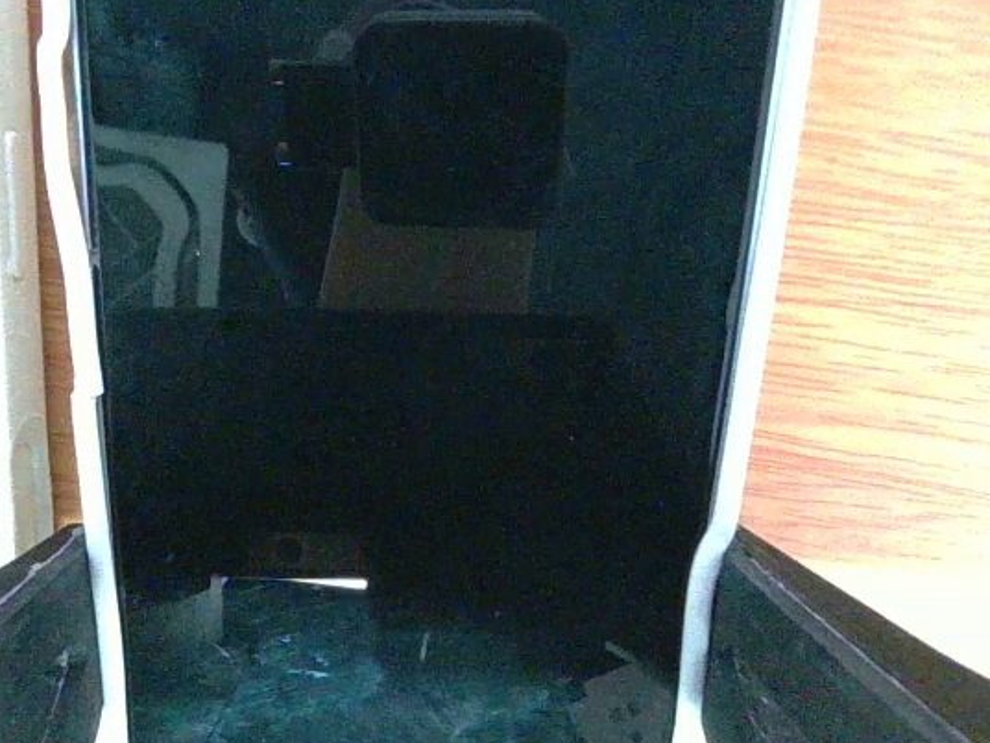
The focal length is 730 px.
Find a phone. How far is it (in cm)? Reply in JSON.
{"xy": [422, 355], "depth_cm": 8.2}
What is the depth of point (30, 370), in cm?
9.0
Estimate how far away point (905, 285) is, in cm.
9.0
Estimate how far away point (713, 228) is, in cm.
7.7
